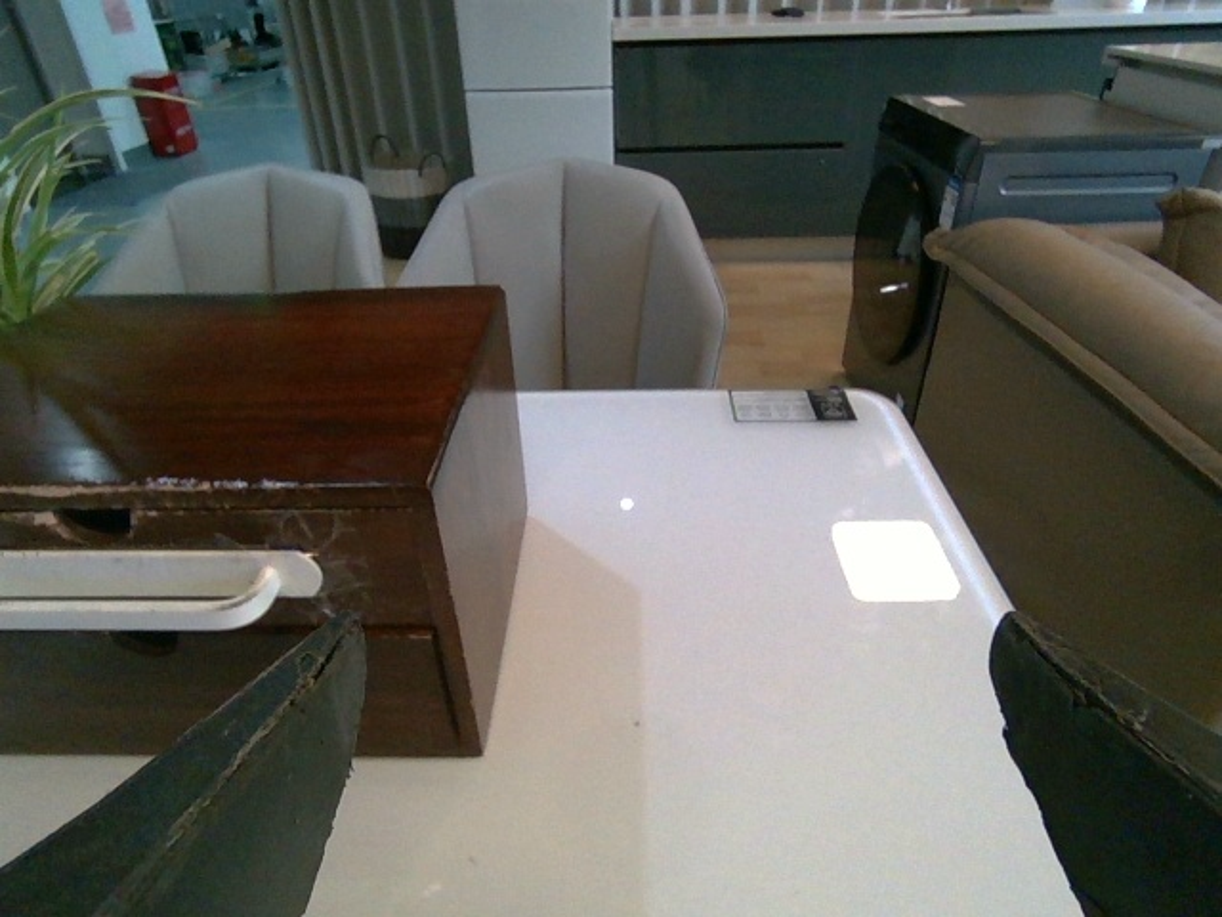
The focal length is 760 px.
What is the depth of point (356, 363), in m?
0.469
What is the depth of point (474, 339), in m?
0.500
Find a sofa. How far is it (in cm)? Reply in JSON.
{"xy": [1089, 384], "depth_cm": 123.4}
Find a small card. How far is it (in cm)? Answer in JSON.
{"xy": [793, 404], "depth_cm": 86.8}
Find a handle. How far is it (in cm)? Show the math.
Location: (153, 587)
Opposite edges: (161, 551), (161, 631)
Span in pixels = 631 - 551 = 80 px
Physical span ≈ 4.0 cm
Depth = focal length * physical span / span in pixels = 760 * 4.0 / 80 = 38.0 cm
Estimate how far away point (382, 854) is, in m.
0.431
